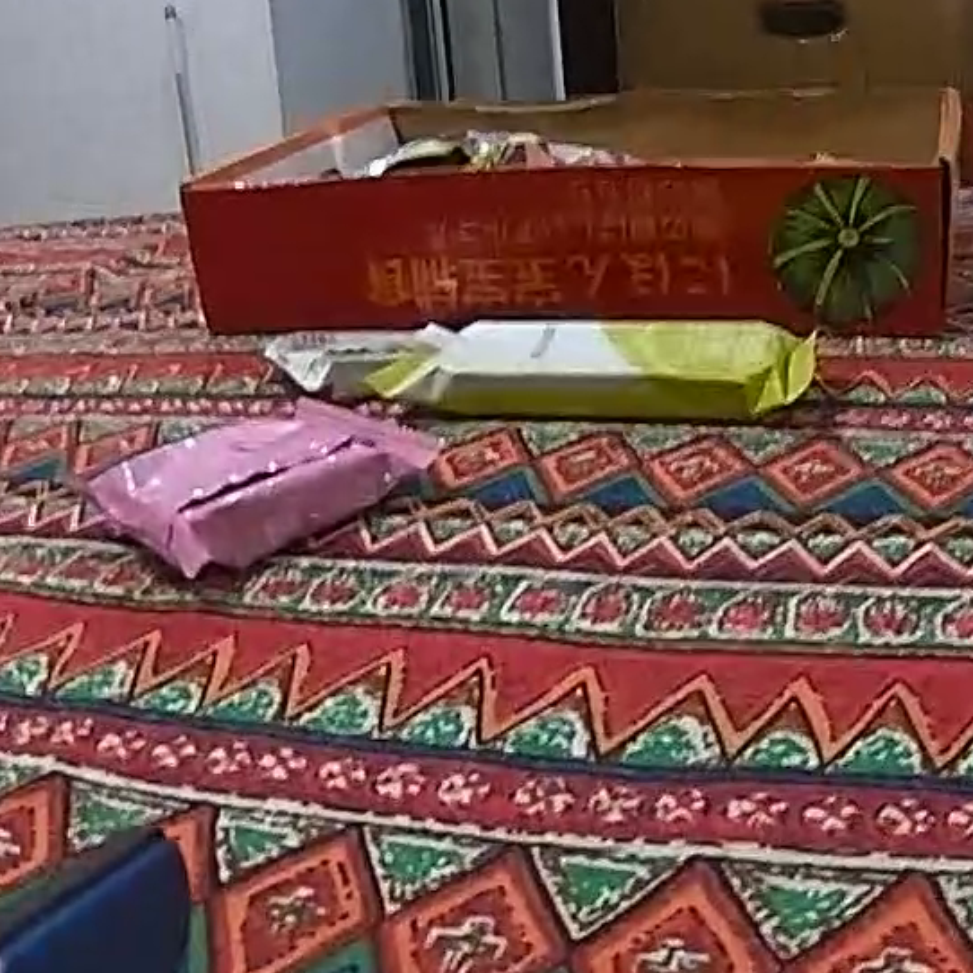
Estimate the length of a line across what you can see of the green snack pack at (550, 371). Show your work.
Real size: about 15.5 cm
Endpoints: (381, 371), (814, 371)
Size in pixels = 814 - 381 = 433 px
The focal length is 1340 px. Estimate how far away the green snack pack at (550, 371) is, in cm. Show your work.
Distance = focal length * real size / size in pixels = 1340 * 15.5 / 433 = 48.0 cm
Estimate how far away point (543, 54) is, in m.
4.750
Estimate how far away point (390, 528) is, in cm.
38.6
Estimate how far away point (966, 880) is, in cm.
23.1
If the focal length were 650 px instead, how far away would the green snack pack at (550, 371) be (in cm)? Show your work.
Distance = focal length * real size / size in pixels = 650 * 15.5 / 433 = 23.3 cm
